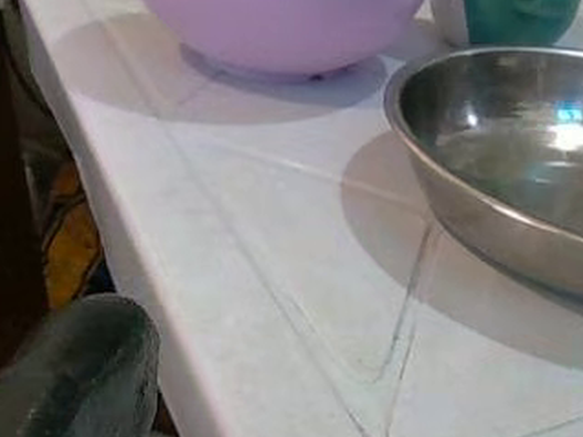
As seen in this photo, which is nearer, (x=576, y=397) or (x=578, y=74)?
(x=576, y=397)

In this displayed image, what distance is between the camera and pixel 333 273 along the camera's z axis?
21.4cm

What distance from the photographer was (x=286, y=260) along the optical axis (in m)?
0.22

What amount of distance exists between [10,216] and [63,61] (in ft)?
0.69

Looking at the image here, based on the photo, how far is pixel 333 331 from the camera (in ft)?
0.63

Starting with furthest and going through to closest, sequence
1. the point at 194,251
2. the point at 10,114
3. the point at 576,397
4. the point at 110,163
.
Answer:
the point at 10,114, the point at 110,163, the point at 194,251, the point at 576,397

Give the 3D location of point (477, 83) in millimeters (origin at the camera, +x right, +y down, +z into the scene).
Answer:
(72, -52, 288)

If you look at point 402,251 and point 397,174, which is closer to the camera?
point 402,251

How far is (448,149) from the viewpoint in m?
0.27

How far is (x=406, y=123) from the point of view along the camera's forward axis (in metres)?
0.25

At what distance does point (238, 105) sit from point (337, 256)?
110 millimetres

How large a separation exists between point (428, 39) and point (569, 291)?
0.22 m

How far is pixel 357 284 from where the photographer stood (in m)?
0.21

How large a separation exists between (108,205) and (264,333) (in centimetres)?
9.0

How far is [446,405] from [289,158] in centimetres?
12.7

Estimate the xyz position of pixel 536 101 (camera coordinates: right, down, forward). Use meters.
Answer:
(0.097, -0.046, 0.294)

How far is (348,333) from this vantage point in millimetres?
192

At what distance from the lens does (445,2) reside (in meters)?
0.38

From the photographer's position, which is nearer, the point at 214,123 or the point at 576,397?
the point at 576,397

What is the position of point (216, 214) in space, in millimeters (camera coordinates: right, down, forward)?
(-23, -1, 237)

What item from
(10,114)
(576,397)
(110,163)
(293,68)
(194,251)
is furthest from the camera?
(10,114)

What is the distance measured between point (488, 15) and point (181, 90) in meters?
0.15

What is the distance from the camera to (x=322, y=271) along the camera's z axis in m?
0.21
